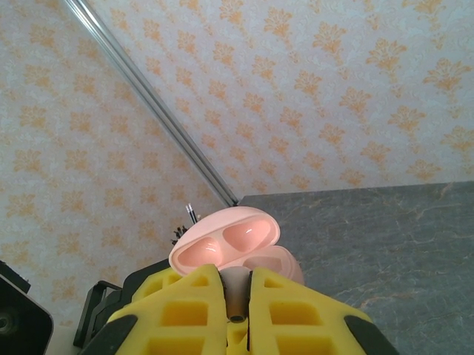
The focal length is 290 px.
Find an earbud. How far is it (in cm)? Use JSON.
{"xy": [238, 292], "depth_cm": 8.4}
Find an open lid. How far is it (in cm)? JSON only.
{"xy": [227, 239], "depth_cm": 12.0}
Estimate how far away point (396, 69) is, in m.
0.469
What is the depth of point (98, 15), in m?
0.709
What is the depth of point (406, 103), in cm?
49.8
